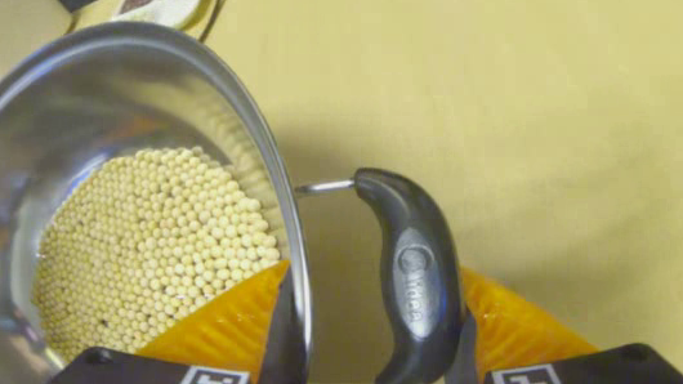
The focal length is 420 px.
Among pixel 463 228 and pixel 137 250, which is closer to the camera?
pixel 137 250

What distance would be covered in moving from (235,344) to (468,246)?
18.9 centimetres

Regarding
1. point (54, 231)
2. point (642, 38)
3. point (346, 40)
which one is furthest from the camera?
point (346, 40)

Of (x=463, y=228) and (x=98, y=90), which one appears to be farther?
(x=463, y=228)

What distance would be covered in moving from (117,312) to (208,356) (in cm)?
14.6

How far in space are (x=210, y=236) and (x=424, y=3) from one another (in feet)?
1.02

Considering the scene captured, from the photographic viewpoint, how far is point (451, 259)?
11.0 cm

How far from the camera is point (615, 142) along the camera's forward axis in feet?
0.81

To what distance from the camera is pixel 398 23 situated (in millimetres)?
351

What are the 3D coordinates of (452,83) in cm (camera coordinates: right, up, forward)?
(8.8, 9.5, 30.8)

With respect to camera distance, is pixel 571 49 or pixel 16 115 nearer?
pixel 16 115

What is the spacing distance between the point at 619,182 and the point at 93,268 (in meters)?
0.34

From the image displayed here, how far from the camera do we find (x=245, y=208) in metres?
0.20

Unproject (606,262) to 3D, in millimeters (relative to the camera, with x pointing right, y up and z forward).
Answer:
(160, -60, 219)

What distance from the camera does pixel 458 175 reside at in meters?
0.28

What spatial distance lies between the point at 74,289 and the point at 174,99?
15.2 centimetres

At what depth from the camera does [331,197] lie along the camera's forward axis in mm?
296

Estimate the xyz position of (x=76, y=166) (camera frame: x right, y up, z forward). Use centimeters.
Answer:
(-17.0, 0.7, 23.0)

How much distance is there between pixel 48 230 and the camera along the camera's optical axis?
0.752 ft

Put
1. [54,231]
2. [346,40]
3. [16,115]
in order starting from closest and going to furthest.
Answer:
[16,115]
[54,231]
[346,40]

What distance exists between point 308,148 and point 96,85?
0.17m

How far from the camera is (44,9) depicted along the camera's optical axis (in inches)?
18.39

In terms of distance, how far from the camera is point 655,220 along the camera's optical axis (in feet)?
0.71
